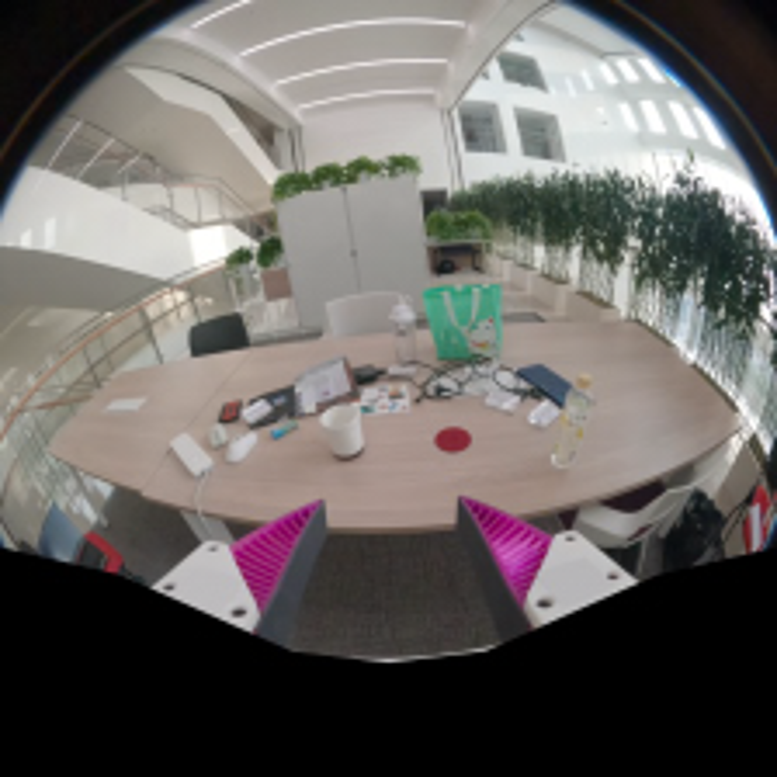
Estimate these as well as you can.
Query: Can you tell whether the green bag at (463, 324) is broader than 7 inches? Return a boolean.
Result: true
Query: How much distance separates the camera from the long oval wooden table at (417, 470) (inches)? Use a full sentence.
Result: The distance from the camera to the long oval wooden table at (417, 470) is 26.0 inches.
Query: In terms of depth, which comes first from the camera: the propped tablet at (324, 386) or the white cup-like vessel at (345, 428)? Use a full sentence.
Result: For the propped tablet at (324, 386) versus the white cup-like vessel at (345, 428), closer to the camera is the white cup-like vessel.
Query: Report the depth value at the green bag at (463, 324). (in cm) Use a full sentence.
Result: From the lens, the green bag at (463, 324) is about 99.2 centimetres away.
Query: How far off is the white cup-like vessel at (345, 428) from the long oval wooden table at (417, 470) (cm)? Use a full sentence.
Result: The actual distance between the long oval wooden table at (417, 470) and the white cup-like vessel at (345, 428) is close to 18.7 centimetres.
